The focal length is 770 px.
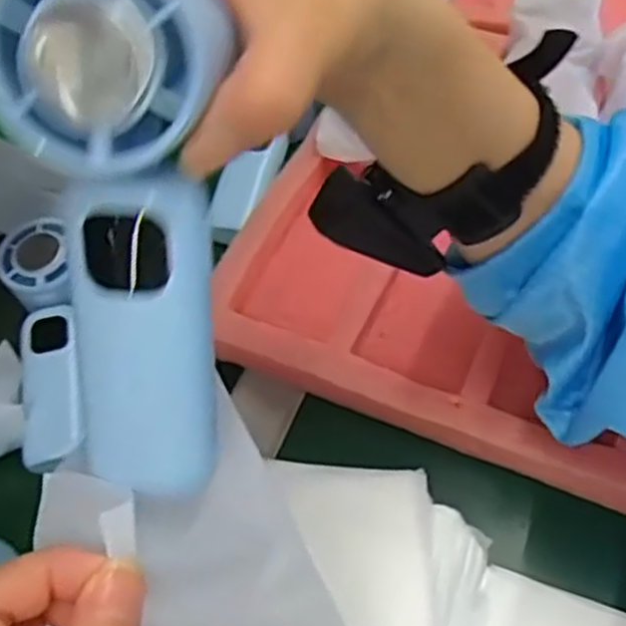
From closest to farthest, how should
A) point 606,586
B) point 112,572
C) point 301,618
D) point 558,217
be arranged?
point 112,572, point 301,618, point 558,217, point 606,586

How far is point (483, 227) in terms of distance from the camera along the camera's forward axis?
1.071 ft

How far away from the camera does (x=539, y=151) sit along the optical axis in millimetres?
316

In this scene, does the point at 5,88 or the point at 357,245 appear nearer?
the point at 5,88

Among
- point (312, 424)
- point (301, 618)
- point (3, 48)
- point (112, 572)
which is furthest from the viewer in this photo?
point (312, 424)

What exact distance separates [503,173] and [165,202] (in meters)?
0.163

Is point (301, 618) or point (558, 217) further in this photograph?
point (558, 217)

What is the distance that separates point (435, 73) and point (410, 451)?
0.241 meters

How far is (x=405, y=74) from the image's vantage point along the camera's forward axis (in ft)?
0.864

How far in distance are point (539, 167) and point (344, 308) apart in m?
0.188

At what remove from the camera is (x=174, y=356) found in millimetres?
229

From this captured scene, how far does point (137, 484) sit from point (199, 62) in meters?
0.128

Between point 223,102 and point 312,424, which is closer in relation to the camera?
point 223,102

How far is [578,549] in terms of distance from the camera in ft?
1.326

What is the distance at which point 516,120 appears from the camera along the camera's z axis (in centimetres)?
30.5

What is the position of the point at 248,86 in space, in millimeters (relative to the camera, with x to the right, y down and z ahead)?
(-16, -58, 195)

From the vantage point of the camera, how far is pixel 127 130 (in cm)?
18.6

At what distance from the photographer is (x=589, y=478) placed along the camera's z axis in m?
0.396

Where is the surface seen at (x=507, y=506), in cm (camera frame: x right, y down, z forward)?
(10.5, 10.4, 42.1)

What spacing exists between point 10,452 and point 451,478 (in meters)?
0.254

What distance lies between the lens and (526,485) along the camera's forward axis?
42.4cm

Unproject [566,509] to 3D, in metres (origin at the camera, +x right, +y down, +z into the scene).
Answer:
(0.135, 0.104, 0.415)

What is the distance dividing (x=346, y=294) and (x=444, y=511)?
0.150 meters
